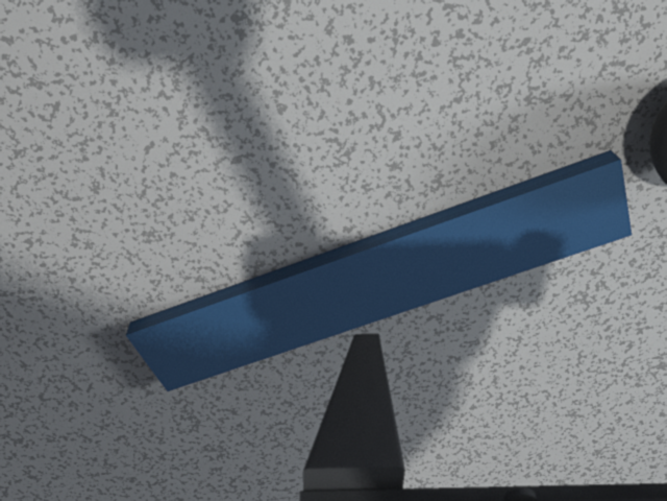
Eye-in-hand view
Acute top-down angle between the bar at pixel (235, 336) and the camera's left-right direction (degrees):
21 deg
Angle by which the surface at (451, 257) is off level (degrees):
0 deg
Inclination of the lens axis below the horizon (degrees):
58 deg
